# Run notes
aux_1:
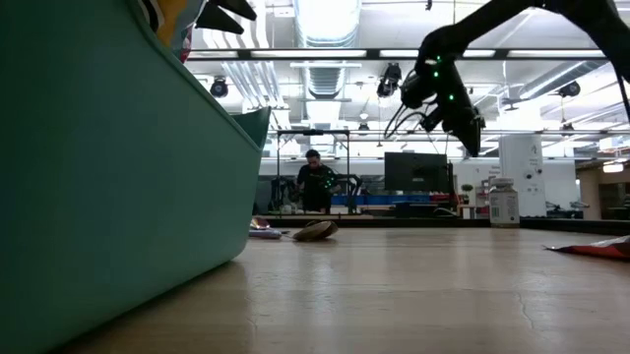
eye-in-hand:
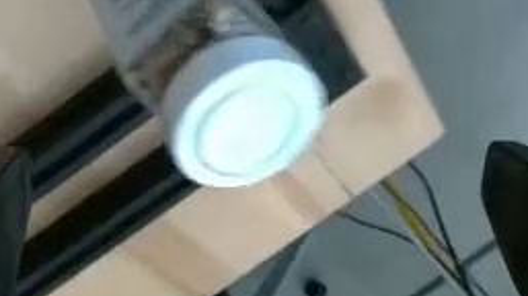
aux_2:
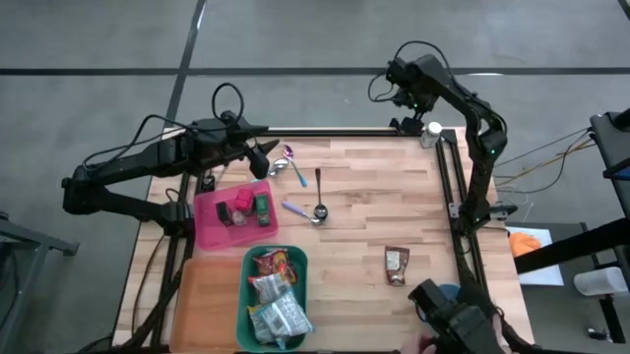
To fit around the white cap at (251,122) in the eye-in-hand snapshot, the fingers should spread 0.04 meters.
